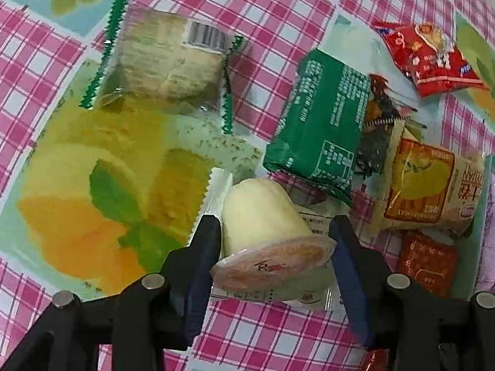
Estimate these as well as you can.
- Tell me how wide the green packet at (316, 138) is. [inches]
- Probably around 1.7 in.
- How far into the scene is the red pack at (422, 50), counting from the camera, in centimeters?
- I'd say 18.6 cm.
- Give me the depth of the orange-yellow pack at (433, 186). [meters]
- Around 0.164 m.
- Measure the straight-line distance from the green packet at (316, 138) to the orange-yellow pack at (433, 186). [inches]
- Around 3.1 in, point to point.
